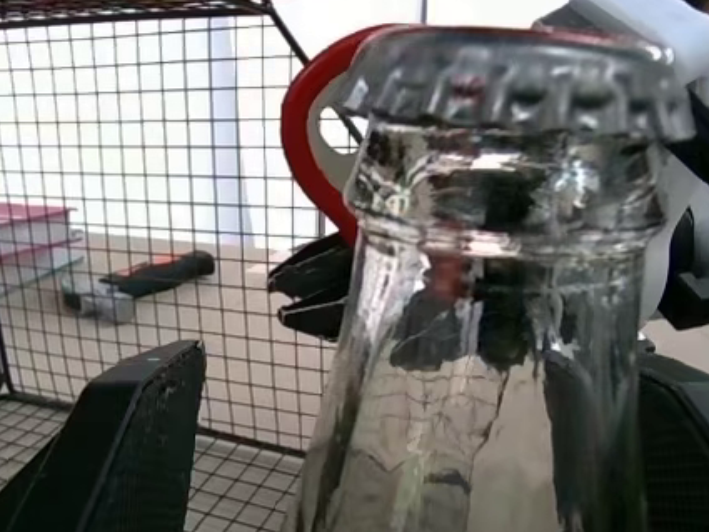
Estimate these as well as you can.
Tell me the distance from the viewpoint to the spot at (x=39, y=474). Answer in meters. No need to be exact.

0.06 meters or so.

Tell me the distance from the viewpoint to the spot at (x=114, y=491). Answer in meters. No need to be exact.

0.06 meters or so.

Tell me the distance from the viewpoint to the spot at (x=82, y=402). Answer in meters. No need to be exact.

0.07 meters or so.

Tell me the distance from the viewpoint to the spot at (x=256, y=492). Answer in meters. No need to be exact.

0.29 meters or so.

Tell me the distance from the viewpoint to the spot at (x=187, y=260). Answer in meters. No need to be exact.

0.63 meters or so.

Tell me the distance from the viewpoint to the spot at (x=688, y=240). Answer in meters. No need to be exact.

0.26 meters or so.

